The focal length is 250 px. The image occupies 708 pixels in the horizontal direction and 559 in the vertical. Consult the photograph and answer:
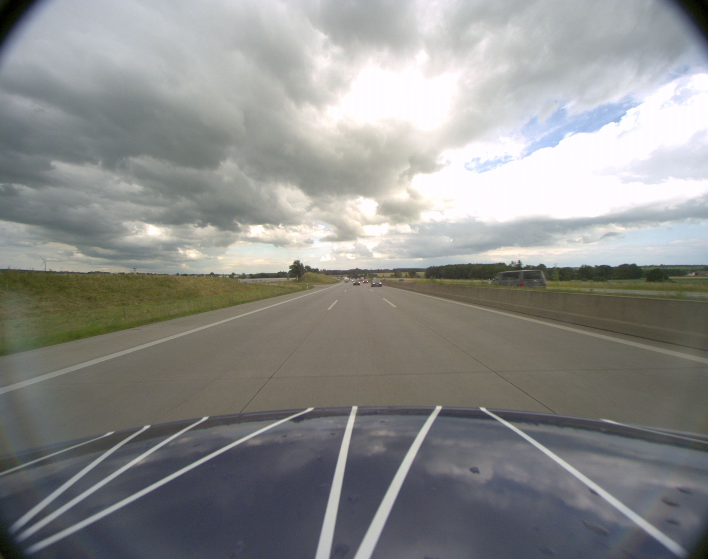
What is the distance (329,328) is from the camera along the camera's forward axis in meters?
8.45

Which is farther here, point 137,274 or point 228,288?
point 228,288

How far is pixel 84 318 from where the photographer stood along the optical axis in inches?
784

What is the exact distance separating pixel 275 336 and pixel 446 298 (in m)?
13.7

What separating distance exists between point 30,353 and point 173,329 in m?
3.33

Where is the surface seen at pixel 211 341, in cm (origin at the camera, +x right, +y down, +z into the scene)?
(-414, 170, 716)

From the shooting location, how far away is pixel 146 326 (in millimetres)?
10001

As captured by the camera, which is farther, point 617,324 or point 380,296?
point 380,296

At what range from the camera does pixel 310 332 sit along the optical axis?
790 centimetres

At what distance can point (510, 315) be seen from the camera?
989 cm

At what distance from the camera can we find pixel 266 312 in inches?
534

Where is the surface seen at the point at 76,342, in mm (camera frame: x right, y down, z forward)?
(-8382, 1800, 7462)

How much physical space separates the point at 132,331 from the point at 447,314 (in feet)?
40.0

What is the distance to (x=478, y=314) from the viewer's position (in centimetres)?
1040

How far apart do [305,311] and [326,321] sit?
11.9ft

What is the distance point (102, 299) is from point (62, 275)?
6.74 m

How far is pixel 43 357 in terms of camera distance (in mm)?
6050

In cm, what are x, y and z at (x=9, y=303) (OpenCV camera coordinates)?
(-2866, 179, 2060)

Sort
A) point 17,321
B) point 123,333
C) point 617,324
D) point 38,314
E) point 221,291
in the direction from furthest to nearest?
point 221,291, point 38,314, point 17,321, point 123,333, point 617,324

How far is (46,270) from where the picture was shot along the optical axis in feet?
89.8

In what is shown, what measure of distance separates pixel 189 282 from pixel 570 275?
2205 inches

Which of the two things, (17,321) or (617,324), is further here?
(17,321)

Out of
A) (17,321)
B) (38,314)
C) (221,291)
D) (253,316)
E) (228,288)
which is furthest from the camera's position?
(228,288)
